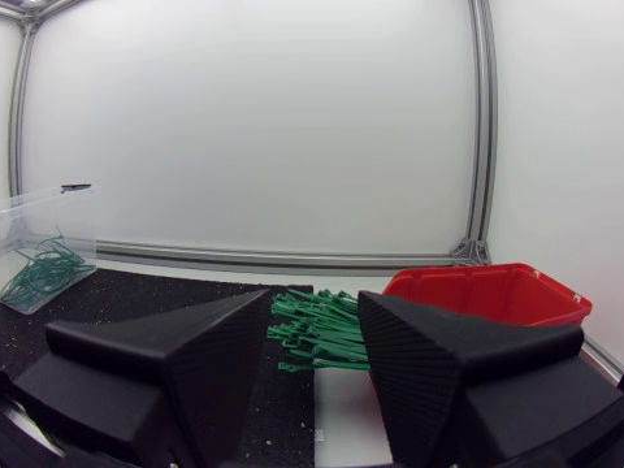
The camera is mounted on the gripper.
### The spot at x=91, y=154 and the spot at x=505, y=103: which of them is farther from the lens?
the spot at x=91, y=154

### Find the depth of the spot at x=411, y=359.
7.4 cm

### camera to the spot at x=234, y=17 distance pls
50.3 cm

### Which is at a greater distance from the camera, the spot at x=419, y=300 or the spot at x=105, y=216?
the spot at x=105, y=216

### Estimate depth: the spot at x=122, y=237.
64.4 cm

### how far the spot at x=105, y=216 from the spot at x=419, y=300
73.5 cm

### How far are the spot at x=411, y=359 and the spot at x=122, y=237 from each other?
76.5 cm

